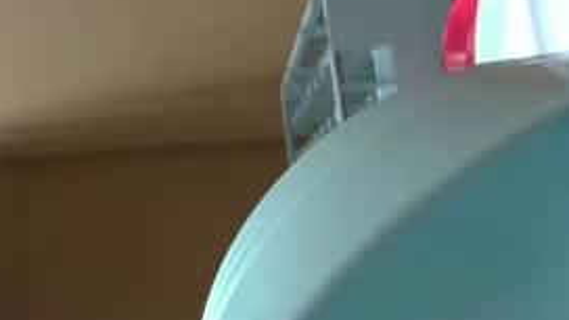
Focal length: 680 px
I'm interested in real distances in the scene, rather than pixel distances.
Input: Distance from point (513, 260) to point (151, 258)?
Output: 107.5 centimetres
Input: Distance from point (542, 239) to point (176, 120)?
Output: 111.2 centimetres
Input: Distance from point (461, 243) to point (97, 30)?
Output: 84.2 centimetres
Input: depth of point (231, 80)
Output: 113.1 centimetres
Input: Compute the depth of point (151, 258) in camera coordinates.
Output: 115.8 centimetres
Input: Order point (176, 120) and point (513, 260) by distance to the camera: which is closest?
Output: point (513, 260)
